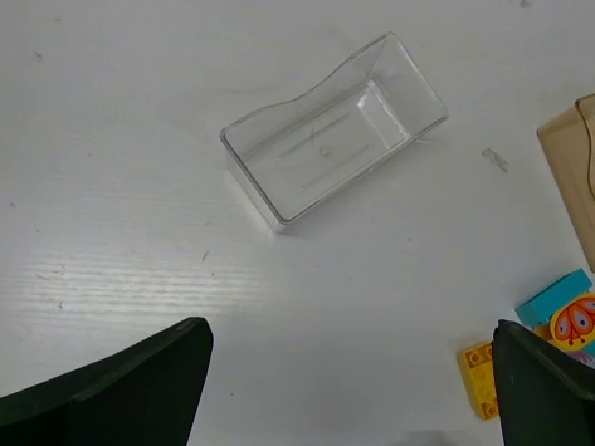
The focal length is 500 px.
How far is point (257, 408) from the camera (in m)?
0.392
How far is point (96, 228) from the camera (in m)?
0.372
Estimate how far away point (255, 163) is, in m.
0.407
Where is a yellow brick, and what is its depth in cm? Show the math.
Location: (474, 359)
Edge pixels: (473, 347), (481, 419)
Size in pixels = √((481 - 473)² + (419 - 347)²) = 72 px
Actual size ≈ 6.2 cm
Depth = focal length × actual size / size in pixels = 500 × 6.2 / 72 = 43.1 cm
